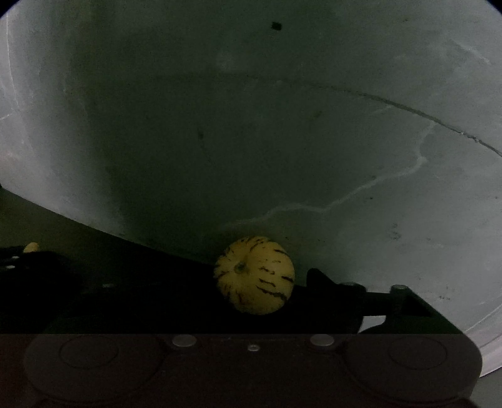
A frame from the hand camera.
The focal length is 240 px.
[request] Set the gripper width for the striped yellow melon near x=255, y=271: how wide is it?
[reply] 4.5 centimeters.
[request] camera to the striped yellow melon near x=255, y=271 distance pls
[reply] 13.0 centimeters.
